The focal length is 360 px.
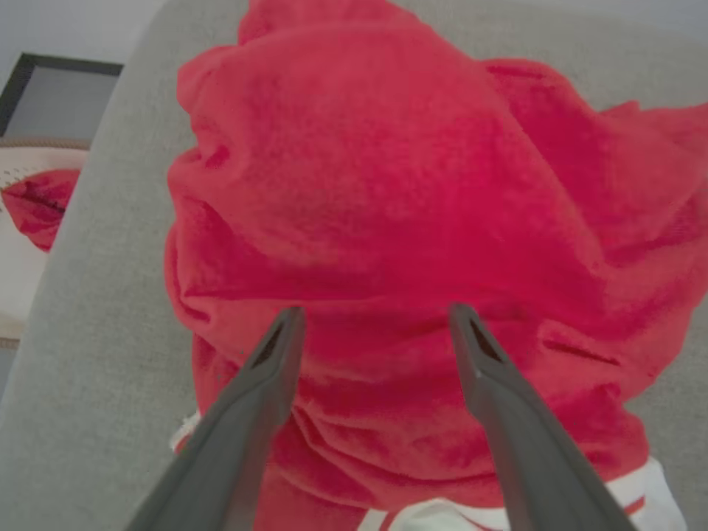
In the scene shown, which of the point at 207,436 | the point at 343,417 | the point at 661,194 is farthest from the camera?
the point at 661,194

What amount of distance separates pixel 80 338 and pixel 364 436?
0.583 feet

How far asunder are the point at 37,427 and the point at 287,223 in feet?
0.601

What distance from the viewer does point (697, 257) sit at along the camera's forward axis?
179 mm

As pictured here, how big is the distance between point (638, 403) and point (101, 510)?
277mm

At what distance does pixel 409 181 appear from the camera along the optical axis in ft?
0.519

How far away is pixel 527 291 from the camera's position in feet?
0.544

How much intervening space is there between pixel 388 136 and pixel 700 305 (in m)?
0.203

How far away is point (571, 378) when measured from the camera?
5.72 inches

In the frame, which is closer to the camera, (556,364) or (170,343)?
(556,364)

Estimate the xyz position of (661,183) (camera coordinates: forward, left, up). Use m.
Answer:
(0.182, -0.169, 0.045)

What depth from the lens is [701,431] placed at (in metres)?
0.169

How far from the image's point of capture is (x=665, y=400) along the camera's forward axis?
0.573 ft

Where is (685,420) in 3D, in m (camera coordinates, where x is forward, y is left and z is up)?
(0.171, -0.172, -0.082)

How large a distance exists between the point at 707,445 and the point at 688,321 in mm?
65

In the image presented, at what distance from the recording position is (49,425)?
0.203 meters

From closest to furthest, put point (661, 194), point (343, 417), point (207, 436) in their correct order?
point (207, 436), point (343, 417), point (661, 194)

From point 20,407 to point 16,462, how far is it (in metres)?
0.029

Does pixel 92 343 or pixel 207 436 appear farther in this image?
pixel 92 343

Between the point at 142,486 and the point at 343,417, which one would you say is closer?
the point at 343,417

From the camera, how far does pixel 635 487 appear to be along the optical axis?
5.19 inches

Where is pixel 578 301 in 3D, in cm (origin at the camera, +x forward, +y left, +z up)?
(16.5, -10.7, -1.7)

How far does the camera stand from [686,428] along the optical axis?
0.170 m
